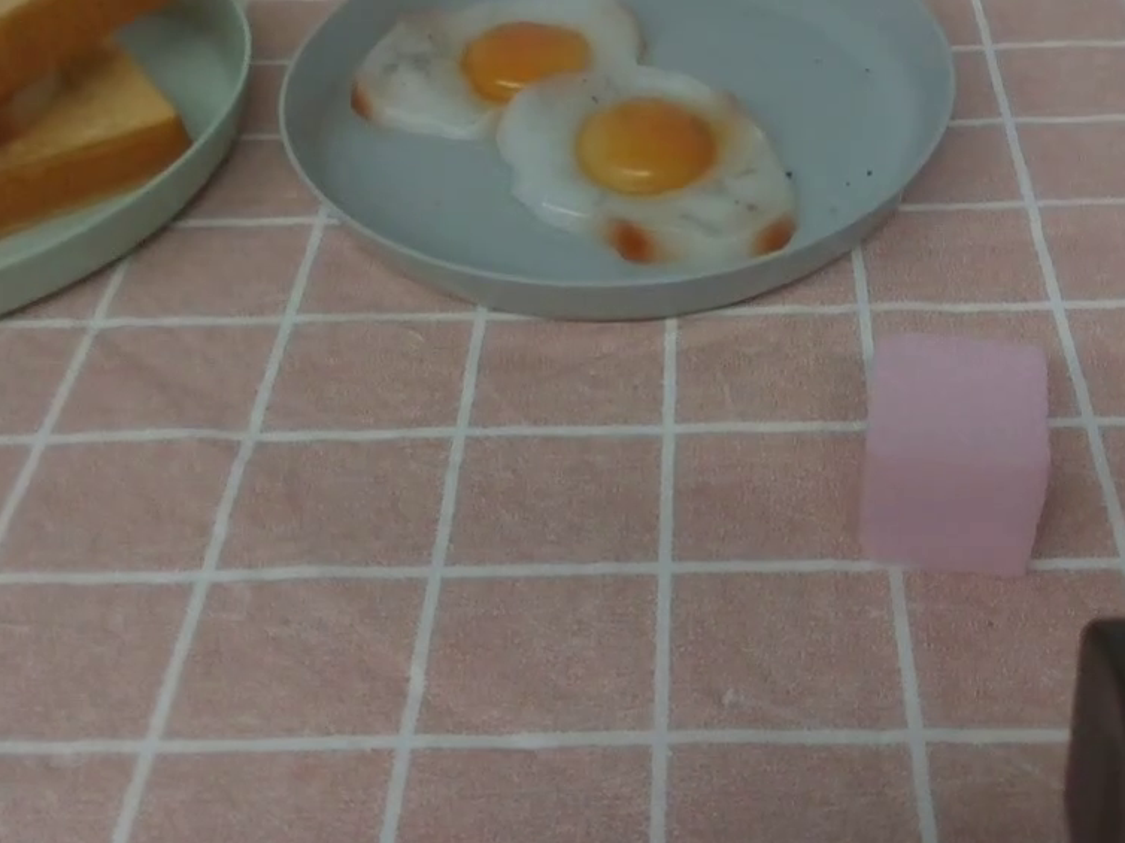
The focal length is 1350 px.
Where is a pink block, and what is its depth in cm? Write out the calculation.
Location: (955, 449)
Edge pixels: (948, 570), (965, 337)
Size in pixels = √((965 − 948)² + (570 − 337)²) = 234 px
Real size ≈ 4.8 cm
Depth = focal length × real size ÷ size in pixels = 1350 × 4.8 ÷ 234 = 27.7 cm
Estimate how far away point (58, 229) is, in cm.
35.8
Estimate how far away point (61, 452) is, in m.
0.308
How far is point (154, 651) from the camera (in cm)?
27.1
